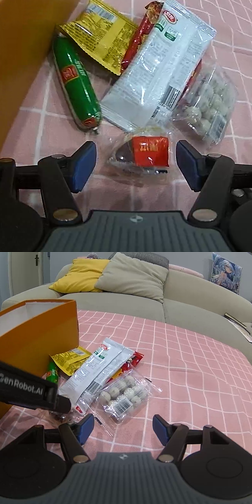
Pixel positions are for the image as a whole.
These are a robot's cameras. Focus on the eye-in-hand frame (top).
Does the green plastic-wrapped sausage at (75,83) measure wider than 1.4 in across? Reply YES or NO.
NO
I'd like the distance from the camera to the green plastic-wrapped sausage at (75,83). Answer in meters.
0.184 m
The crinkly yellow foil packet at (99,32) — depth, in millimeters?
213 mm
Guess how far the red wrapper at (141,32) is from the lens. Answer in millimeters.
233 mm
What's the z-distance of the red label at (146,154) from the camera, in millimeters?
139 mm
